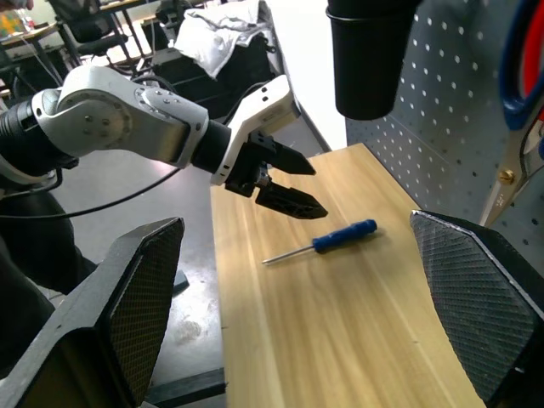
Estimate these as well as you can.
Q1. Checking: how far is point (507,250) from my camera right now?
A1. About 0.070 m

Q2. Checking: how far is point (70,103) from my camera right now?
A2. About 0.260 m

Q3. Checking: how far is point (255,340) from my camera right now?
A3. About 0.358 m

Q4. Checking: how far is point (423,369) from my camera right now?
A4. About 0.298 m

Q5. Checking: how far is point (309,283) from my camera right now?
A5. About 0.399 m

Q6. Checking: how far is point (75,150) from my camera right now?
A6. About 0.287 m

